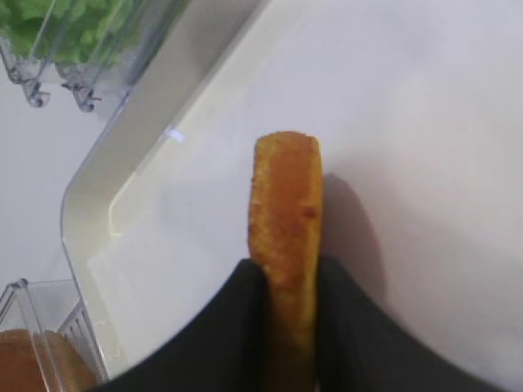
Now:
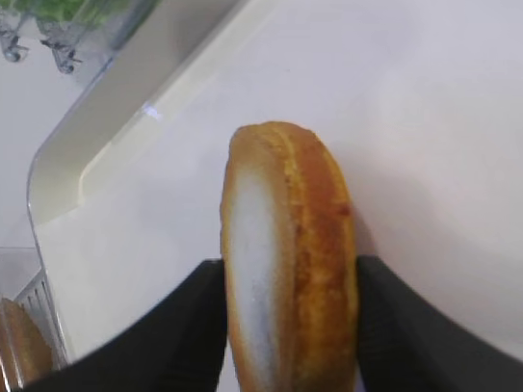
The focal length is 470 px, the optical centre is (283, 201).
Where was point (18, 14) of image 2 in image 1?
[38, 62]
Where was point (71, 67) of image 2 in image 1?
[91, 106]
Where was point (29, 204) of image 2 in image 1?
[63, 239]
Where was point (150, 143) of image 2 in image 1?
[172, 170]
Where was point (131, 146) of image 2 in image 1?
[154, 174]
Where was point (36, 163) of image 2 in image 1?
[66, 198]
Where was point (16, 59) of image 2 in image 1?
[40, 104]
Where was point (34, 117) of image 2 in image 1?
[61, 155]
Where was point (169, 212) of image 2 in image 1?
[195, 234]
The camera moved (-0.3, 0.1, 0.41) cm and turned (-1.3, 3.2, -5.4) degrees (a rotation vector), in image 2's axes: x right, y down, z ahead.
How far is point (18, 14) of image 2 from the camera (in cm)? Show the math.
Match in image 1: (38, 62)
Lens distortion: small
Without the rotation = (38, 62) rotated by (1.3, -3.2, 5.4) degrees = (17, 21)
Parallax in y = 21 - 14 = 7 px, too small to triangulate
Depth ≈ 17.9 cm
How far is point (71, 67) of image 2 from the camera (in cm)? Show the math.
Match in image 1: (91, 106)
Lens distortion: small
Without the rotation = (91, 106) rotated by (1.3, -3.2, 5.4) degrees = (69, 73)
Parallax in y = 73 - 67 = 6 px, too small to triangulate
Depth ≈ 20.9 cm
